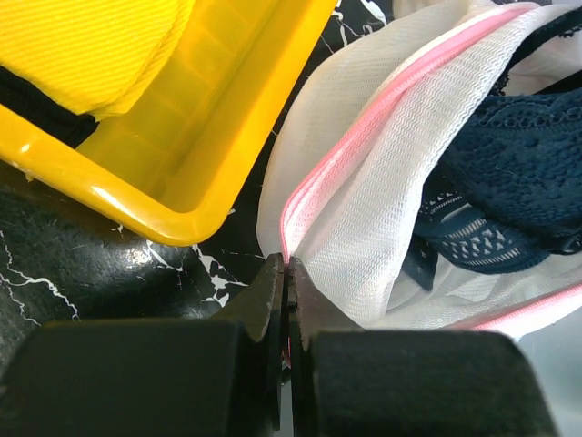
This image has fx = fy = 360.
How far is the spot at x=323, y=17 from where the picture was taken?
[a] 17.1 cm
[b] 37.5 cm
[c] 181.0 cm
[d] 82.4 cm
[a] 17.1 cm
Give me the range from the camera to the spot at x=486, y=262.
[a] 18.3 cm
[b] 9.5 cm
[a] 18.3 cm
depth from camera for the spot at x=266, y=304
[a] 24.1 cm
[b] 9.2 cm
[c] 14.9 cm
[b] 9.2 cm
The spot at x=104, y=23 closer than the spot at x=118, y=242?
[a] No
[b] Yes
[b] Yes
